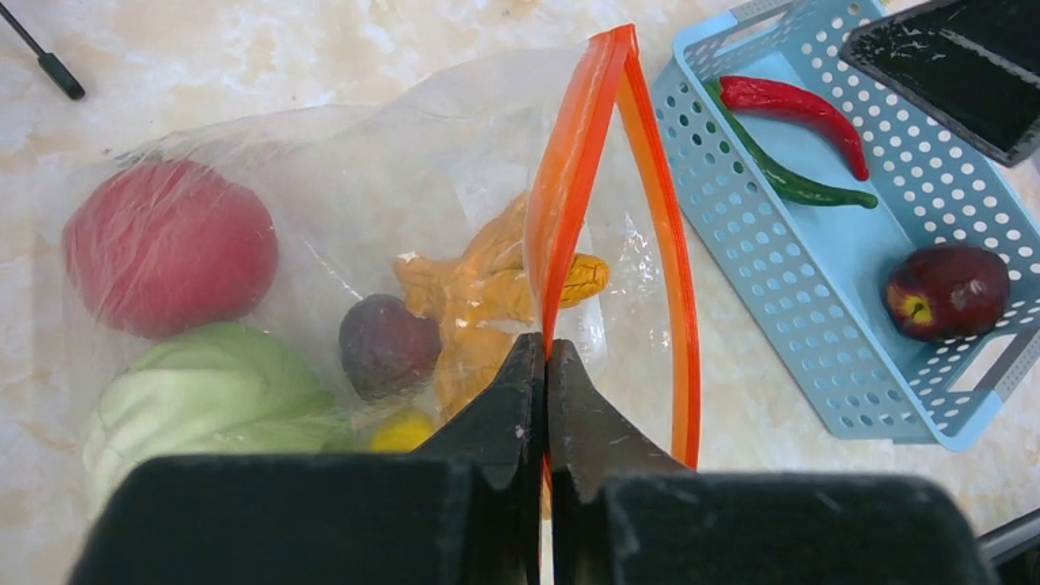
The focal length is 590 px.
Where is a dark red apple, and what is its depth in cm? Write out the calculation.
Position in the image: (948, 285)
Edges: (940, 244), (954, 336)
Size in the image = sqrt((954 - 940)^2 + (336 - 244)^2) = 93 px
Real size: about 6.8 cm
Depth = focal length * real size / size in the image = 590 * 6.8 / 93 = 43.1 cm
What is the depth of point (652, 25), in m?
0.467
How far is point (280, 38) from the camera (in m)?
0.352
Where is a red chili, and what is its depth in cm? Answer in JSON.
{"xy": [760, 95], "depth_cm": 44.2}
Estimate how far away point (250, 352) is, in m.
0.221
